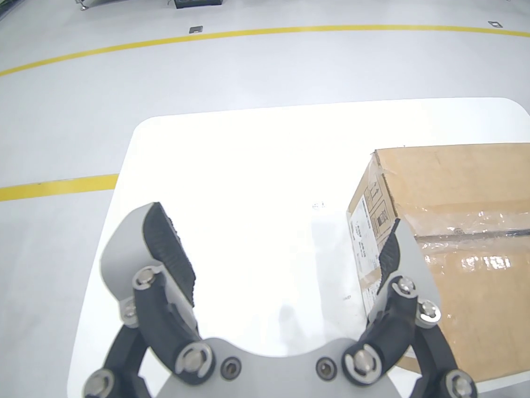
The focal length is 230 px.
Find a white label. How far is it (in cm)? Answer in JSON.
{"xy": [361, 229], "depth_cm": 33.3}
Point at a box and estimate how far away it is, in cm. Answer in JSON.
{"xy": [499, 218], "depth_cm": 23.1}
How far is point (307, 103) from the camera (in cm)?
143.8
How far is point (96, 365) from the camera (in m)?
0.310
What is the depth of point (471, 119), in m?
0.514
